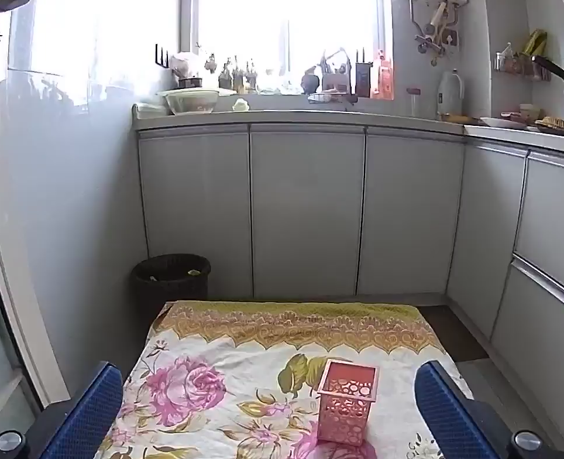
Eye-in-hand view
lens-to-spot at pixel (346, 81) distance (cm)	167
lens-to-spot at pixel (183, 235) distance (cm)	131
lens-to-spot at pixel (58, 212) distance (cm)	70
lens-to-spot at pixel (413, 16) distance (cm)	156
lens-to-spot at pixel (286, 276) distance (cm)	137
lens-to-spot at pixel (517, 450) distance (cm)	6
